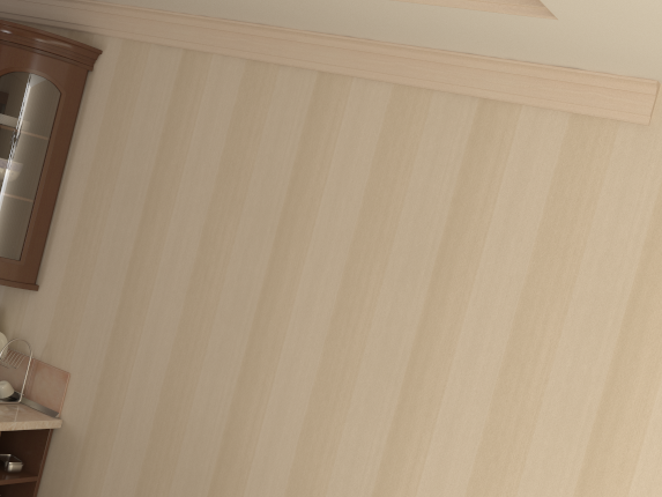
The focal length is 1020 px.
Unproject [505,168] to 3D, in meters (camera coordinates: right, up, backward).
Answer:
(0.55, 0.25, -3.28)

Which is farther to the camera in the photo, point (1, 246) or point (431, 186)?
point (1, 246)

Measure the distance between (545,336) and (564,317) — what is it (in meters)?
0.08

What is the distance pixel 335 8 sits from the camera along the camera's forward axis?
125 inches

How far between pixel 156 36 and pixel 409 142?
1199 millimetres

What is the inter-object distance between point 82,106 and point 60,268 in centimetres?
67

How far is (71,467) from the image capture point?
13.1 feet

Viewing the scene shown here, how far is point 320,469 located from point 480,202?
1047 mm

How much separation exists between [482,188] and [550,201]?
227 millimetres

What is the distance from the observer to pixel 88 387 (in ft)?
13.1

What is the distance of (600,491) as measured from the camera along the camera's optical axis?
3.02 metres

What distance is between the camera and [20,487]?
408cm

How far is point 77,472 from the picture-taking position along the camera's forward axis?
399cm

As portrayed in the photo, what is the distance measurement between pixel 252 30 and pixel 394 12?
903 millimetres

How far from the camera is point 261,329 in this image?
3648 mm

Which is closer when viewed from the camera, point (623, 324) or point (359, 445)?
point (623, 324)

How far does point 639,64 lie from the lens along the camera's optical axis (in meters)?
2.90

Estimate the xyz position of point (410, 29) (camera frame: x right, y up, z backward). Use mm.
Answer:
(245, 675, -3199)

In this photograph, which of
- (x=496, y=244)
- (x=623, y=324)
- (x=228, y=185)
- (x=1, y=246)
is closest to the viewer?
(x=623, y=324)

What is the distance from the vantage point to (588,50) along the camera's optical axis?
2891 millimetres

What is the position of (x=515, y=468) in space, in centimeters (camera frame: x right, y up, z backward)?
(57, -68, -315)

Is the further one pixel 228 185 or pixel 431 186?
pixel 228 185

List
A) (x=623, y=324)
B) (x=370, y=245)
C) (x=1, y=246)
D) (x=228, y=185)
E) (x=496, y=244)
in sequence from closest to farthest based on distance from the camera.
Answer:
(x=623, y=324) < (x=496, y=244) < (x=370, y=245) < (x=228, y=185) < (x=1, y=246)
